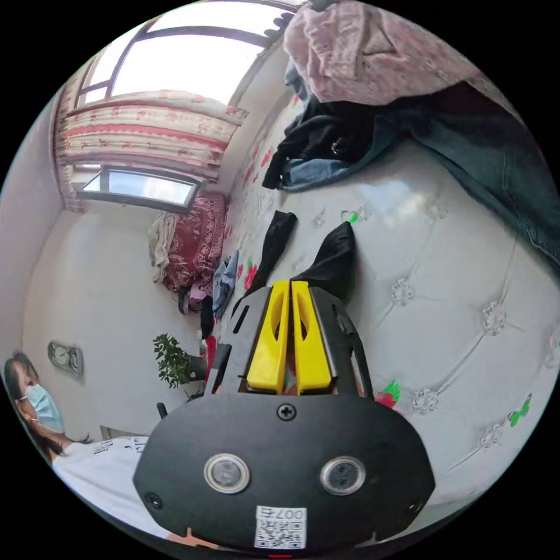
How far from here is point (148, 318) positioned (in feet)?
4.395

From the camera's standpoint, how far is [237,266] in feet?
2.809

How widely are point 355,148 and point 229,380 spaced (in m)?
0.343

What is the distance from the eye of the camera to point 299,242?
398mm

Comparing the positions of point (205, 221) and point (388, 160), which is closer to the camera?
point (388, 160)

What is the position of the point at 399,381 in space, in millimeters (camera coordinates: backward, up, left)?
(-151, -119, -150)

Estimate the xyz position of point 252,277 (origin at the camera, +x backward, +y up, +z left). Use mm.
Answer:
(-639, 29, 103)

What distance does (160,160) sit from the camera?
3.309 ft

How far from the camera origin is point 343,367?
6.2cm

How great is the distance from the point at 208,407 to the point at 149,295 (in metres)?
1.911

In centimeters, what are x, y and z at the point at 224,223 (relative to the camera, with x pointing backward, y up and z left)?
(-156.4, 63.8, 55.1)

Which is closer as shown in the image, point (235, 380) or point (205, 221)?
point (235, 380)

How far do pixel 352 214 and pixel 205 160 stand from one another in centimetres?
170.0

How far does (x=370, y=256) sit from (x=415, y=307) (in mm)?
100

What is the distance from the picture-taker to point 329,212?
316 mm

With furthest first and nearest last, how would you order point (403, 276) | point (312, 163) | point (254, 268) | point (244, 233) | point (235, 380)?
1. point (244, 233)
2. point (254, 268)
3. point (312, 163)
4. point (403, 276)
5. point (235, 380)

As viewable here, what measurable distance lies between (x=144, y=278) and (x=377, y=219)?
2.008m

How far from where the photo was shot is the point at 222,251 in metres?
1.405

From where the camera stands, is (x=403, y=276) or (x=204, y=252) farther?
(x=204, y=252)

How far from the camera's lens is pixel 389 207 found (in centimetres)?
20.0

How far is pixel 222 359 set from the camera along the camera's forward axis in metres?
0.068

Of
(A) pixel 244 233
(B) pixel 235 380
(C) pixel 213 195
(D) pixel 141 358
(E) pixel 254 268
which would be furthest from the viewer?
(C) pixel 213 195

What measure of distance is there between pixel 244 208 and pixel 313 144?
0.815 metres
